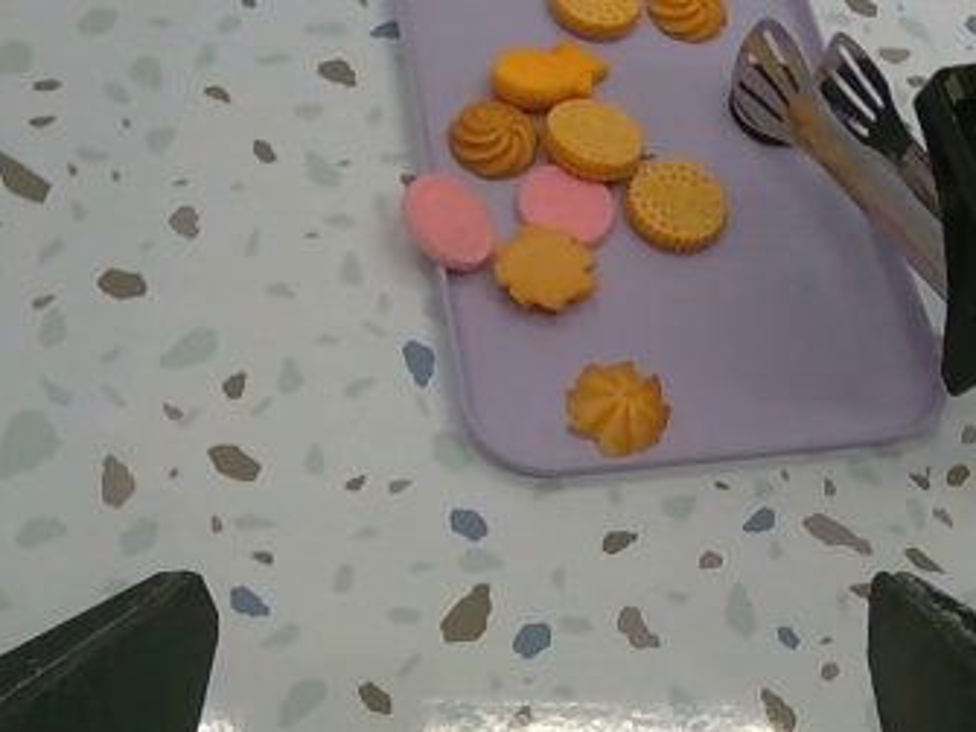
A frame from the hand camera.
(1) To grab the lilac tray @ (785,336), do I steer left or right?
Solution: right
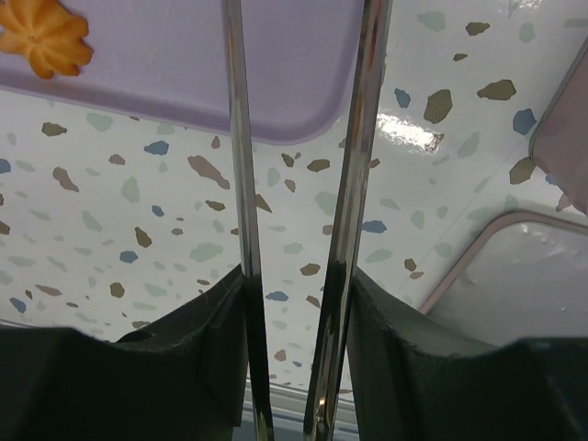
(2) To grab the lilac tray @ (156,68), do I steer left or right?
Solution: left
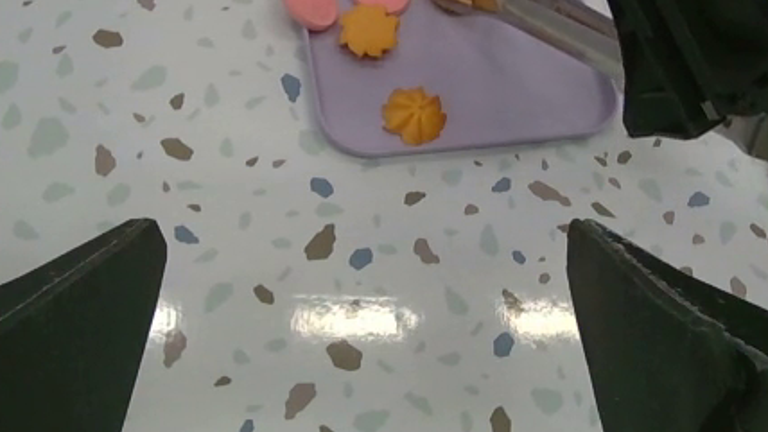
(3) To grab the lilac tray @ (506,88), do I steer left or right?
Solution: right
